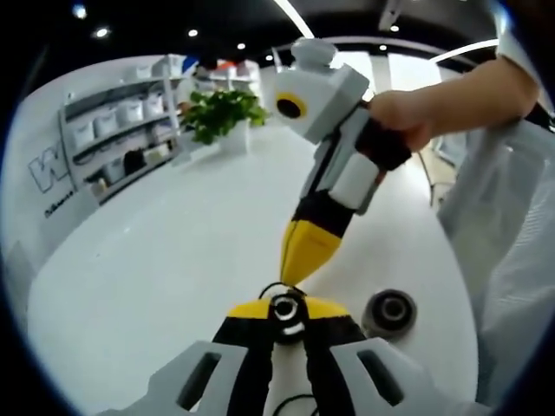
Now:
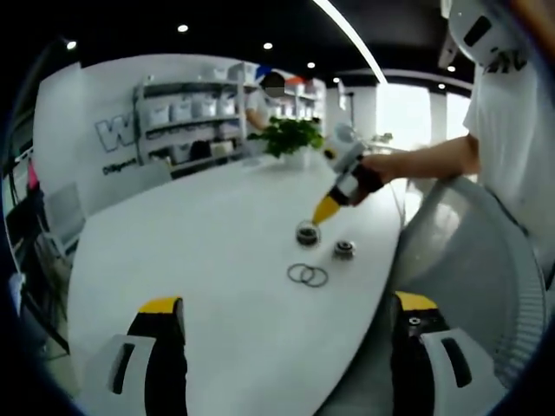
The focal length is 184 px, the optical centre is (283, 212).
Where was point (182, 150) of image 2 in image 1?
[114, 167]
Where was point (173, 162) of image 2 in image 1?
[107, 183]
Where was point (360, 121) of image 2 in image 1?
hidden
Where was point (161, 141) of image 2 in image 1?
[94, 163]
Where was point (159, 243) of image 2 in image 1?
[68, 331]
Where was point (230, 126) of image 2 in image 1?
[162, 127]
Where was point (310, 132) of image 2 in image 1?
[245, 100]
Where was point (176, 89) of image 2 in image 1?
[99, 101]
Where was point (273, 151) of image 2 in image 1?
[203, 137]
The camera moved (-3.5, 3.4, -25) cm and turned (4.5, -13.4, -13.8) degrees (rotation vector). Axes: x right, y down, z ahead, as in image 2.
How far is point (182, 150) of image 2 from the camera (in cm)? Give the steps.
Match in image 1: (114, 167)
Lens distortion: too large to triangulate
Depth by eye ≈ 205.8 cm
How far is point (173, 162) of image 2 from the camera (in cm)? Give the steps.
Match in image 1: (107, 183)
Lens distortion: too large to triangulate
Depth by eye ≈ 205.7 cm
